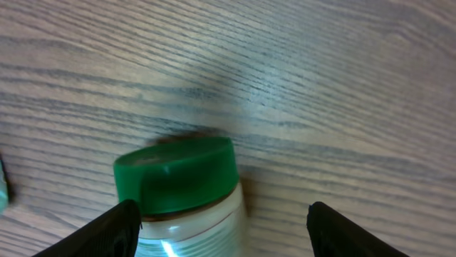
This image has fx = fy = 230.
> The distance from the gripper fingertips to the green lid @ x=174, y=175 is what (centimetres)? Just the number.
3.5
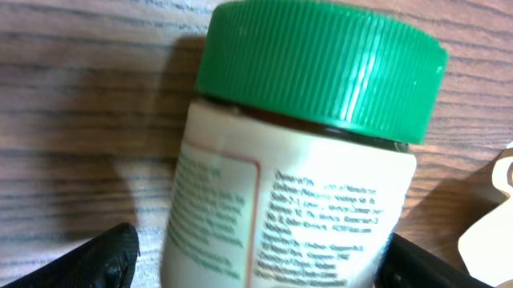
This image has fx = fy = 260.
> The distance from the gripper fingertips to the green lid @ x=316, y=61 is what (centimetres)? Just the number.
6.7
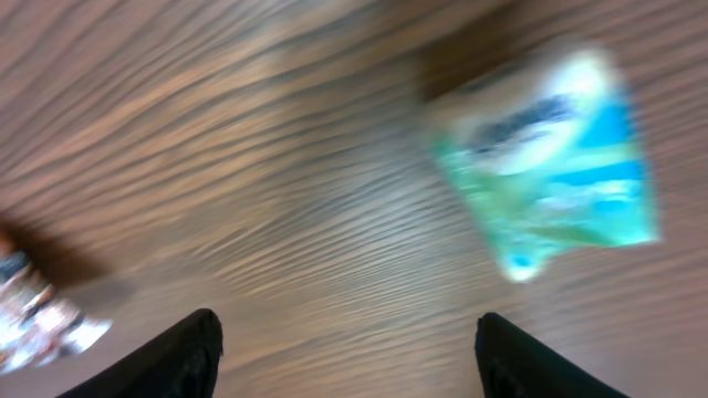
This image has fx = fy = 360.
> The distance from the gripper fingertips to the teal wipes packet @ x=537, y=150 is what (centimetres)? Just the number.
7.4
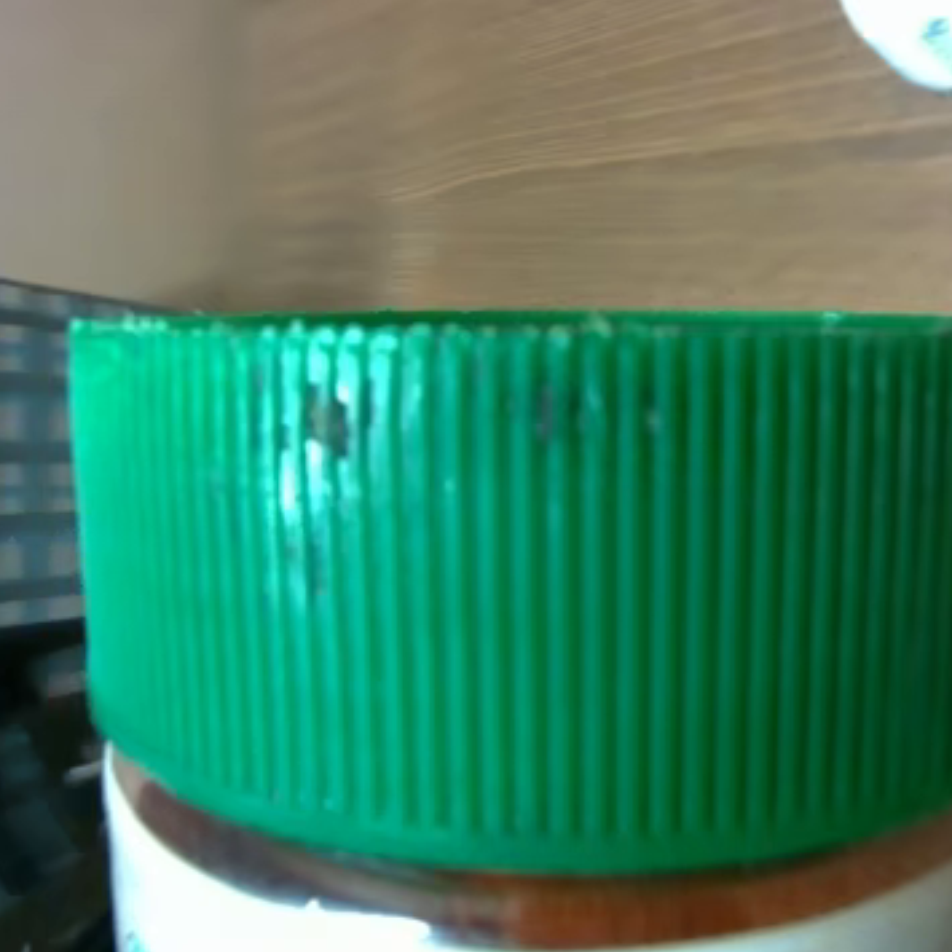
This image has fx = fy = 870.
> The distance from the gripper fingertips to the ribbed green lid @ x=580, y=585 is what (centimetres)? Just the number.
5.2
